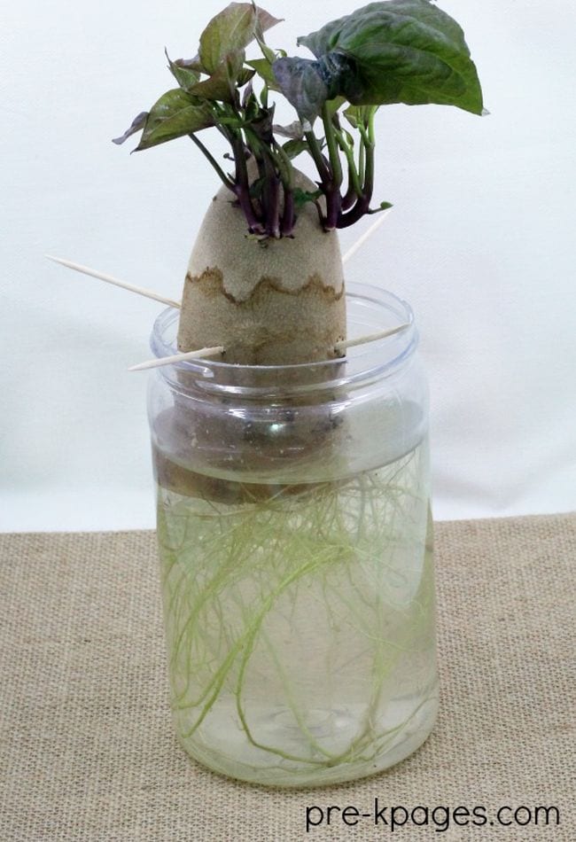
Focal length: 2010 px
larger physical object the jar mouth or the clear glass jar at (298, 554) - the clear glass jar
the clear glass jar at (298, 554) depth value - 62.0 cm
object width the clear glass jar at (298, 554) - 8.4 cm
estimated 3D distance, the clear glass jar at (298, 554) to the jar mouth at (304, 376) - 5.8 cm
